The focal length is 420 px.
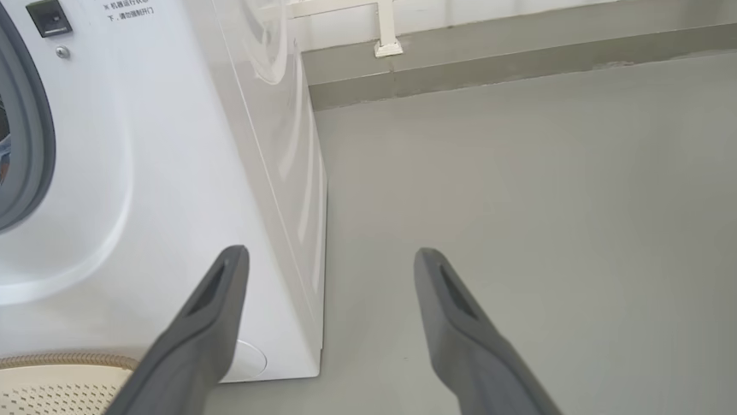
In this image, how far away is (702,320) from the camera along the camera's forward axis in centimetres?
54.0

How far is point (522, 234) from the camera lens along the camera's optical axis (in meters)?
0.677

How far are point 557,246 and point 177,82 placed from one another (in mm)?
579

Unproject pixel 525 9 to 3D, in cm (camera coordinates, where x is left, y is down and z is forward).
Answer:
(-41.4, -52.3, 114.0)

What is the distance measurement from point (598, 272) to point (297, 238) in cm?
42.1

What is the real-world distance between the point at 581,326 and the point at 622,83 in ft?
2.230

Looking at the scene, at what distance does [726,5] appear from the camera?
106.5 cm

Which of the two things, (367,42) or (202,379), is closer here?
(202,379)

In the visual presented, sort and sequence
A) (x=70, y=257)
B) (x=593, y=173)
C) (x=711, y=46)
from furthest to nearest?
(x=711, y=46) → (x=593, y=173) → (x=70, y=257)

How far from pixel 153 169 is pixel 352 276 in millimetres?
398

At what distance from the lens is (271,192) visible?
0.358 metres

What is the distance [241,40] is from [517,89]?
85.7cm

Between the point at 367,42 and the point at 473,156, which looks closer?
the point at 473,156

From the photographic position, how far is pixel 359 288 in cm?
62.7

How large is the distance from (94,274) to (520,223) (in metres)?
0.591

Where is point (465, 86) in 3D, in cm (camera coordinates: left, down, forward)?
(-24.0, -30.1, 107.2)

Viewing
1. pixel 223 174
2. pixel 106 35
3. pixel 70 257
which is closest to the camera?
pixel 106 35

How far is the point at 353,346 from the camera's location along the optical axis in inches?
21.92

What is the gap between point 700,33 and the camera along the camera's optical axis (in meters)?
1.010

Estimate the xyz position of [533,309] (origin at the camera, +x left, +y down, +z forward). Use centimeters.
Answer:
(-21.1, 13.1, 57.5)

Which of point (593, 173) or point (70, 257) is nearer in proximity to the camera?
point (70, 257)

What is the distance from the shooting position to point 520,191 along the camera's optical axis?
75.4 cm

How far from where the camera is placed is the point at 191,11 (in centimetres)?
23.2
